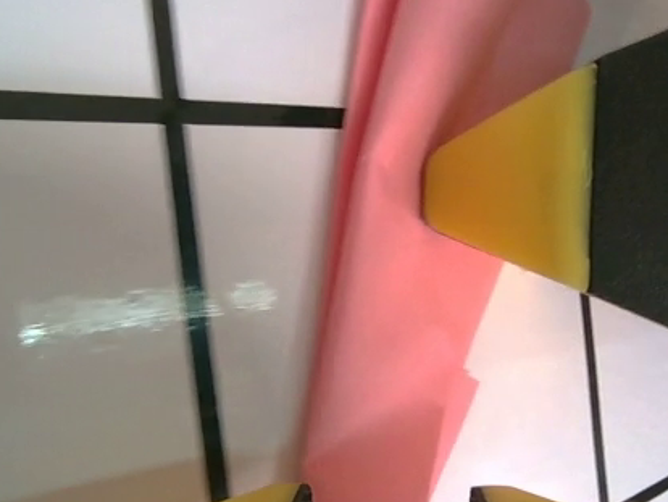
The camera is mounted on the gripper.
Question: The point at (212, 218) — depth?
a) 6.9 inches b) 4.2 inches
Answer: b)

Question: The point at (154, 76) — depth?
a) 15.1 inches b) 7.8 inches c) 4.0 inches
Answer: c)

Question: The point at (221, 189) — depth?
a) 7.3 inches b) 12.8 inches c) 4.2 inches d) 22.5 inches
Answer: c)

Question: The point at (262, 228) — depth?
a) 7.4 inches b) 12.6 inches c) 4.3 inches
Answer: c)

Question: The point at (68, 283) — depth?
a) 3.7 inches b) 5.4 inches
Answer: a)

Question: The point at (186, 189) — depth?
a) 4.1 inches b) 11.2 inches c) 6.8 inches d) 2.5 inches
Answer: a)

